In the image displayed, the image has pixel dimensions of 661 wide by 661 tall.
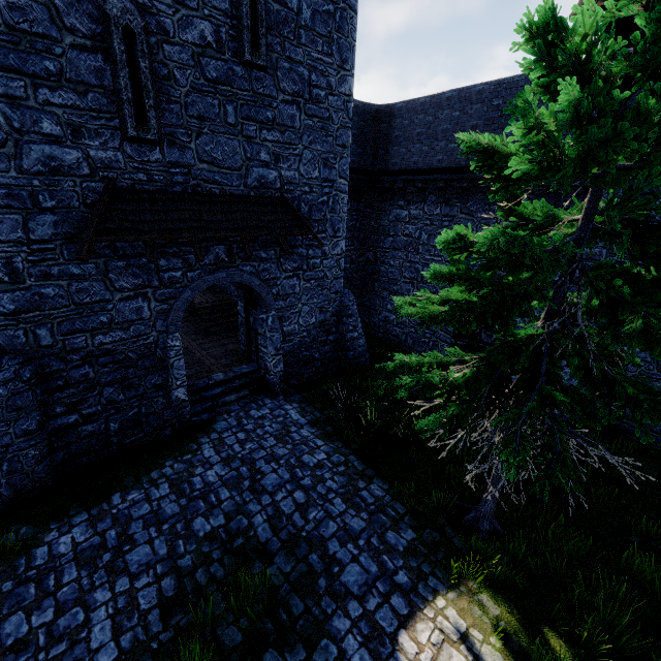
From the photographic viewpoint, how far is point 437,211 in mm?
13875

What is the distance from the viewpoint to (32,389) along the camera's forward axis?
714cm

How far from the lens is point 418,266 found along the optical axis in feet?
49.6

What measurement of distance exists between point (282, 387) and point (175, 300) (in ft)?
16.1

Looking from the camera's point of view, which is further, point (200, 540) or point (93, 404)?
point (93, 404)

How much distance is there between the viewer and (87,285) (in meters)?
7.48

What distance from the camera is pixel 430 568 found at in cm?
604

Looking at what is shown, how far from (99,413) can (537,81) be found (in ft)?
34.7

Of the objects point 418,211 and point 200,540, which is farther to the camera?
point 418,211

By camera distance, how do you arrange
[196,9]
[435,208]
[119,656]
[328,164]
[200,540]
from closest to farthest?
[119,656] → [200,540] → [196,9] → [328,164] → [435,208]

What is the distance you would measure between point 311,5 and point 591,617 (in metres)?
14.4

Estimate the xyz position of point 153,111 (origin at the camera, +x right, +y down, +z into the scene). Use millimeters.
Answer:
(-3871, -4796, 7223)

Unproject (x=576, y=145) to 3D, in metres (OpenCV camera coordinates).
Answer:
(2.70, -2.04, 3.63)

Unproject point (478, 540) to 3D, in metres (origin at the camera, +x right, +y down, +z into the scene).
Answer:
(2.93, 4.15, 6.53)

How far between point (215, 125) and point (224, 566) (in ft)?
32.0

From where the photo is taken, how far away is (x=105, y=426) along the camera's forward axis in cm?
831

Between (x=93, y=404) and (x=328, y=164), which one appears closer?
(x=93, y=404)

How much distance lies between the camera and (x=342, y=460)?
8516mm

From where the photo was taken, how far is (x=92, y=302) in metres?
7.64

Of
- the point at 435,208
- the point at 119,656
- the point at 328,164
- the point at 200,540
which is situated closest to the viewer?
the point at 119,656

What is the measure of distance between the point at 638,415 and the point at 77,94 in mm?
10542

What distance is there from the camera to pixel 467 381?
17.3 ft

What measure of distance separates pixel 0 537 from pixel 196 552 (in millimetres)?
3363
